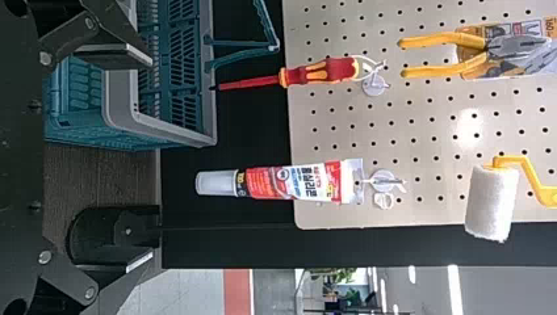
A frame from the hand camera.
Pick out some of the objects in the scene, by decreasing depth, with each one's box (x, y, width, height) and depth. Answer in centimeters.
1. teal plastic basket: [43, 0, 161, 151]; 47.2 cm
2. beige pegboard: [284, 0, 273, 228]; 42.1 cm
3. white pegboard hook: [363, 169, 43, 24]; 41.7 cm
4. red screwdriver: [212, 56, 148, 35]; 35.4 cm
5. silicone sealant tube: [196, 159, 168, 44]; 34.0 cm
6. yellow handled pliers: [398, 32, 152, 45]; 33.0 cm

